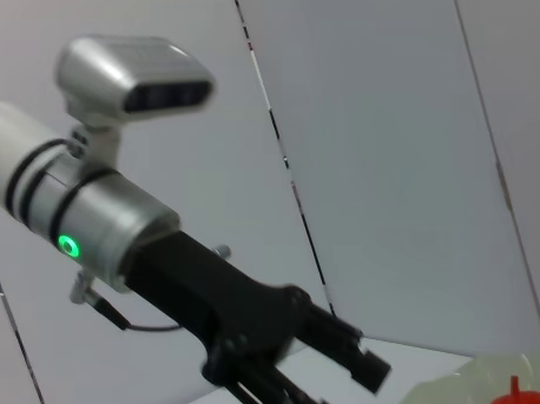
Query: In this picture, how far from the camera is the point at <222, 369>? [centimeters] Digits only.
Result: 39.7
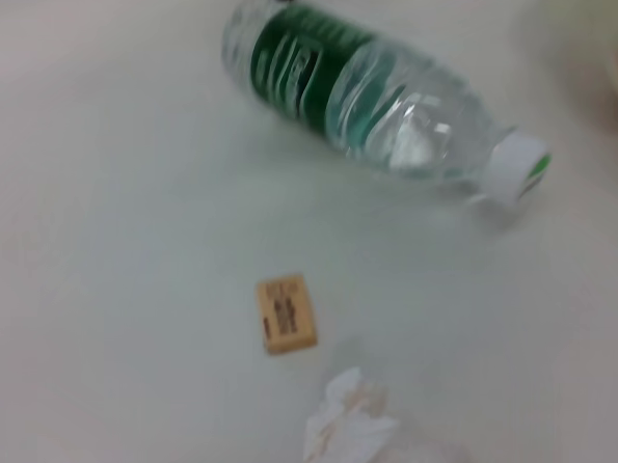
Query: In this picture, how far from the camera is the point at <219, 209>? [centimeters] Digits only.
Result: 32.4
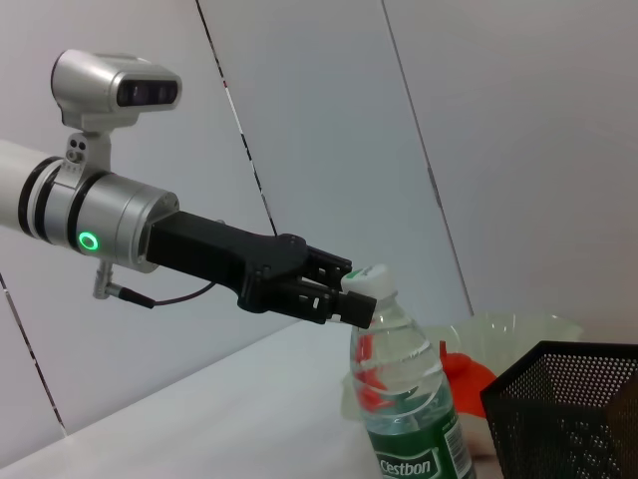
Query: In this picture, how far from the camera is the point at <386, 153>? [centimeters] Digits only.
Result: 71.3
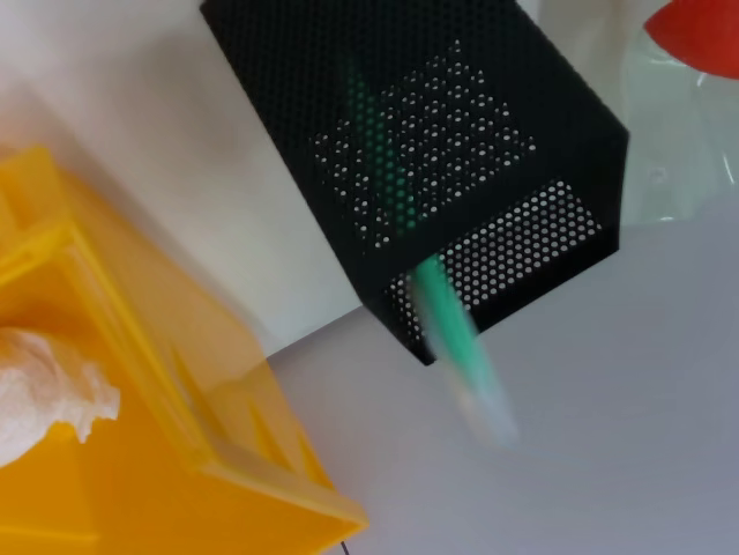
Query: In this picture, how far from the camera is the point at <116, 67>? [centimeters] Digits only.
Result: 21.3
